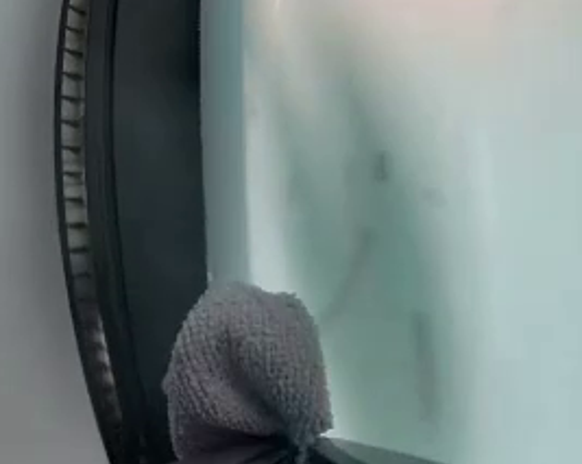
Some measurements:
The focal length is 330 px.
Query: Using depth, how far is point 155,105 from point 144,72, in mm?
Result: 22
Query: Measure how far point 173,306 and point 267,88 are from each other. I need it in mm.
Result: 147
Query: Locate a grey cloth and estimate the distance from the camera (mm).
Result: 251,367, 95mm
